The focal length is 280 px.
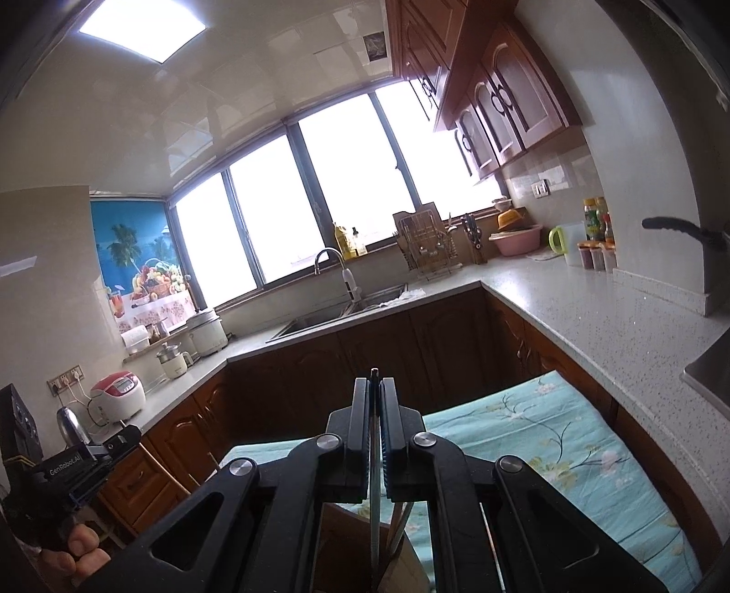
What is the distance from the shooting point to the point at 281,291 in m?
1.939

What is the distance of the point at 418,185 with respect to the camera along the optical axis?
1791 millimetres

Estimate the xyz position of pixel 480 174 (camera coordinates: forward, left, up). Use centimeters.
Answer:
(133.1, -60.6, 76.6)

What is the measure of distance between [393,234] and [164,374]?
1.829m

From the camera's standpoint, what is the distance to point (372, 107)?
165.2 centimetres

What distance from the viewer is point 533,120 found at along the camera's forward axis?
0.634 m

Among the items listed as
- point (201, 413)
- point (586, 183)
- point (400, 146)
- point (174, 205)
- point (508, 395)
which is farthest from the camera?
point (174, 205)

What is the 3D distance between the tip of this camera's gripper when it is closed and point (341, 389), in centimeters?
135.0

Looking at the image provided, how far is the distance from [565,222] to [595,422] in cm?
122.0

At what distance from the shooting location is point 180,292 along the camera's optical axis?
197.6cm

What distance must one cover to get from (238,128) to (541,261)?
2.108 m

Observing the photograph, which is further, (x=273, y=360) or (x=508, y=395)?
(x=273, y=360)

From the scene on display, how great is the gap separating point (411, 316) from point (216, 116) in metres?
1.741

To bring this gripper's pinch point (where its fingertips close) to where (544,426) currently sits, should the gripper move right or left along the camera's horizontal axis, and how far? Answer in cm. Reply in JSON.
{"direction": "right", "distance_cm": 27.1}

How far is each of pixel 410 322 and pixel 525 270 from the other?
1.865ft

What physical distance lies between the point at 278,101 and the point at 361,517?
6.972ft

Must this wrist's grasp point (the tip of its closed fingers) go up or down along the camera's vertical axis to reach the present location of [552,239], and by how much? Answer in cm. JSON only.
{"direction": "up", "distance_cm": 31.5}

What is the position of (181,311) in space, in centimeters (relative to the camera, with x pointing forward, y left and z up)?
(193.3, 155.0, 1.5)

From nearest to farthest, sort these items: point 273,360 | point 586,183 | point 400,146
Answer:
point 586,183 → point 273,360 → point 400,146

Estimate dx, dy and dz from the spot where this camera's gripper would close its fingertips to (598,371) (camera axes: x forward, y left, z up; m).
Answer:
(0.215, -0.375, -0.060)

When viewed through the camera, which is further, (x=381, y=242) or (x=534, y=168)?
(x=381, y=242)

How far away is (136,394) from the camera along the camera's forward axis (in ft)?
3.119

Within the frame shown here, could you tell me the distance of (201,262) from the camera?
210.3cm

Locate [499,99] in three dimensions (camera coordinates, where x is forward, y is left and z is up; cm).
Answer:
(72.5, -47.3, 78.3)

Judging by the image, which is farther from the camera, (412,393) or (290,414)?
(290,414)

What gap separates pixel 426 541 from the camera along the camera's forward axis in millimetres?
253

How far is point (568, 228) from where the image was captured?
0.835 metres
